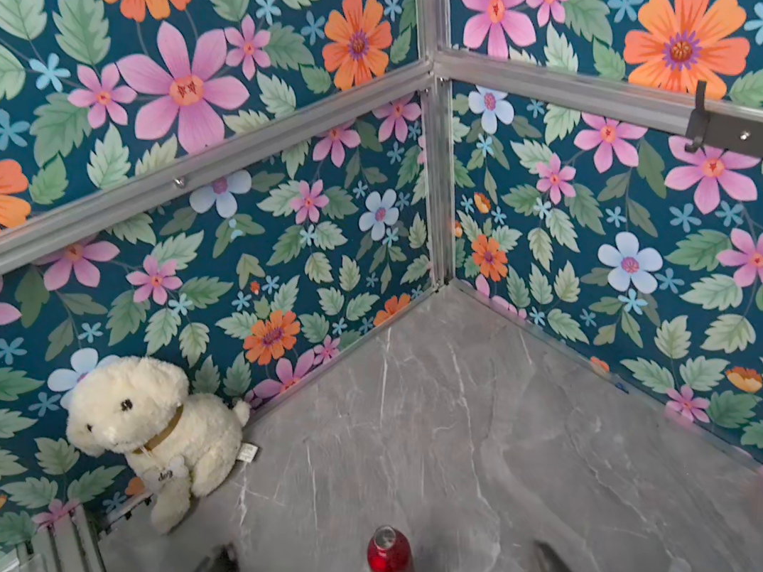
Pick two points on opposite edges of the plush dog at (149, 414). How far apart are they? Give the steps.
Physical size: about 22.7 cm
Endpoints: (99, 363), (219, 484)
Size in the image = sqrt((219 - 99)^2 + (484 - 363)^2) = 170 px
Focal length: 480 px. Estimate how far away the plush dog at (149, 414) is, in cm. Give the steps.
Depth = focal length * physical size / size in the image = 480 * 22.7 / 170 = 64.1 cm
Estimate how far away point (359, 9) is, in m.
0.655
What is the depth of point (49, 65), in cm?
47.1
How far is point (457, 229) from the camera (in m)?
0.897
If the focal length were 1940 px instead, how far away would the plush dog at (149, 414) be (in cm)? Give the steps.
Depth = focal length * physical size / size in the image = 1940 * 22.7 / 170 = 259.0 cm
